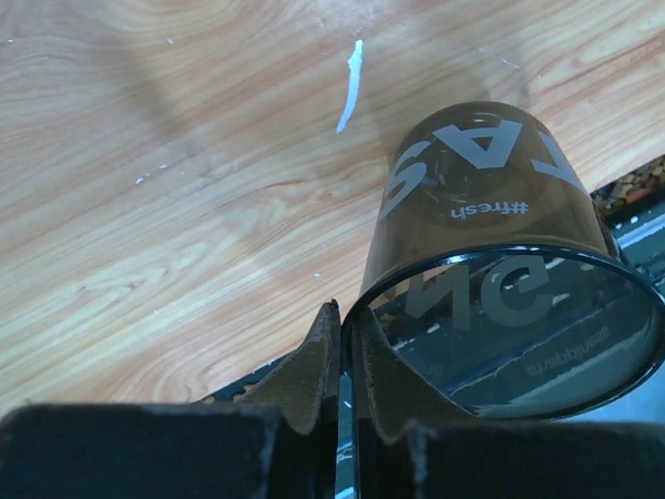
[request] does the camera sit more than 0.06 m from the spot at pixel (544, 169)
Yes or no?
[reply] yes
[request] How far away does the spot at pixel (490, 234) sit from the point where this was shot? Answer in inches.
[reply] 4.4 in
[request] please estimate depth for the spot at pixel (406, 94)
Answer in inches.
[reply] 7.2 in
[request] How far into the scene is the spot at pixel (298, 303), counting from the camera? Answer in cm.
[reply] 23.0 cm
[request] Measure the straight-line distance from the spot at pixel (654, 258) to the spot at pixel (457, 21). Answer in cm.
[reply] 21.8 cm
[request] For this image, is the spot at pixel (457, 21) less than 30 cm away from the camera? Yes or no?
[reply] yes
